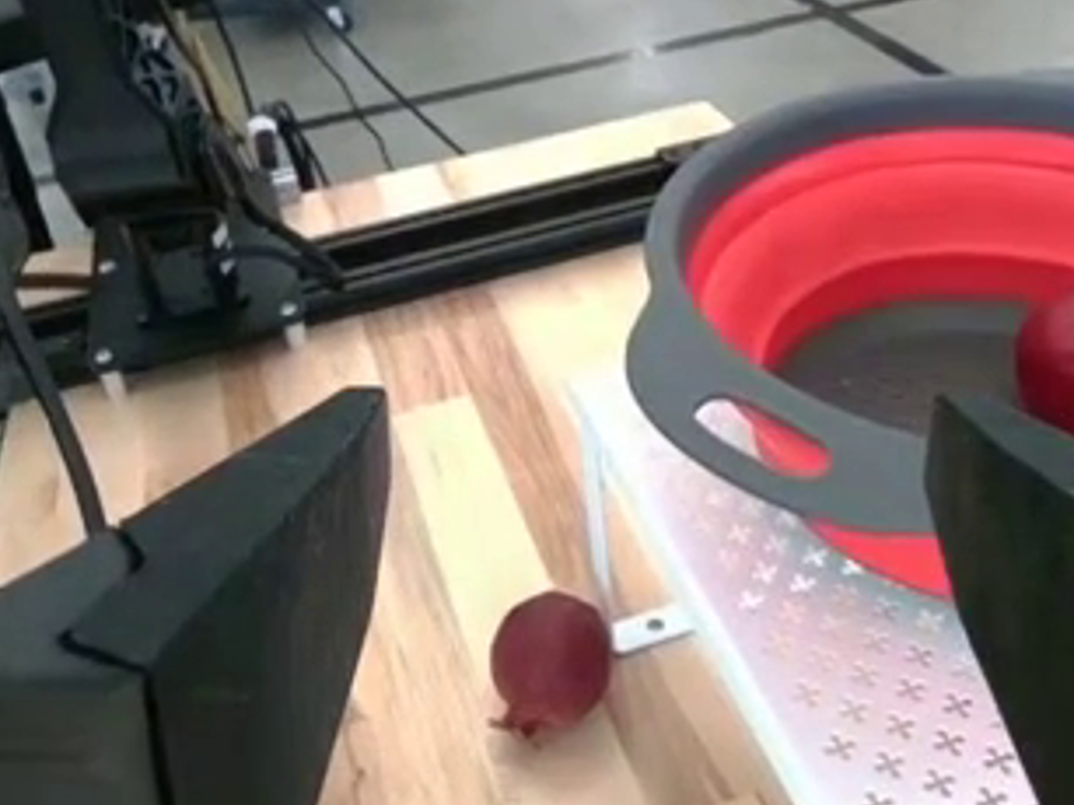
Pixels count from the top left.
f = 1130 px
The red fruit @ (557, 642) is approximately 0.045 metres in width.
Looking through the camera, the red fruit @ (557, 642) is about 0.426 metres away.
